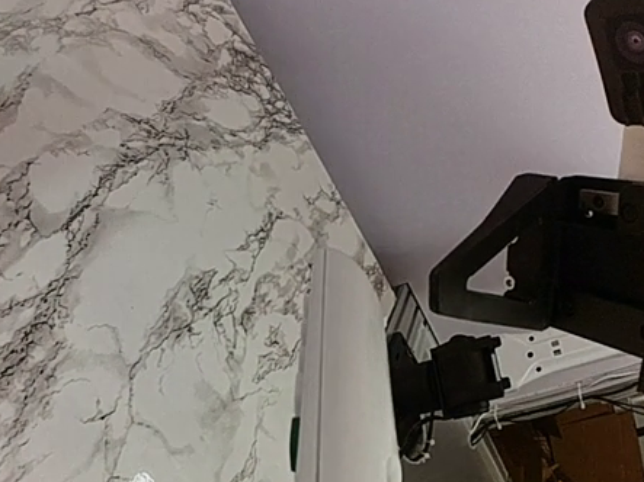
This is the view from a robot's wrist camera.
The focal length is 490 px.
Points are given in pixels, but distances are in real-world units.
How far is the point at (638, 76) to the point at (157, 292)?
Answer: about 13.0 in
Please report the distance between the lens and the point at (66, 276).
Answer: about 11.5 in
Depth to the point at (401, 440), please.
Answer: about 22.1 in
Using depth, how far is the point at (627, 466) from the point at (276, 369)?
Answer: about 102.0 in
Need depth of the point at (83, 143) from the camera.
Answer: about 13.4 in
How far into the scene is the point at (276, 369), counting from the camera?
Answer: about 17.1 in
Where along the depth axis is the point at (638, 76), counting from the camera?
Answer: about 5.5 in
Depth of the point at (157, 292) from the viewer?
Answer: about 13.9 in
